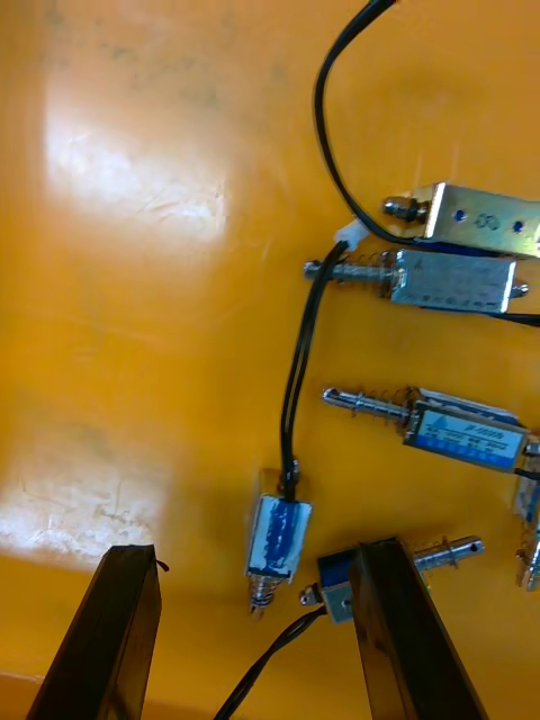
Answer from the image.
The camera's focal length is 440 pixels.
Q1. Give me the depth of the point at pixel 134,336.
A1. 12.6 centimeters

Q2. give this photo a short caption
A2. small metal solenoids on a shiny surface

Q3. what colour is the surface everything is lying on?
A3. orange-yellow

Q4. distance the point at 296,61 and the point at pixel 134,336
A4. 8.4 centimeters

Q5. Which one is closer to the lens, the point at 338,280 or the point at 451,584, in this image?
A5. The point at 338,280

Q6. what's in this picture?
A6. several small metal devices with spring-loaded plungers and attached wires lie on a glossy surface, with two gripper fingers reaching in from the bottom.

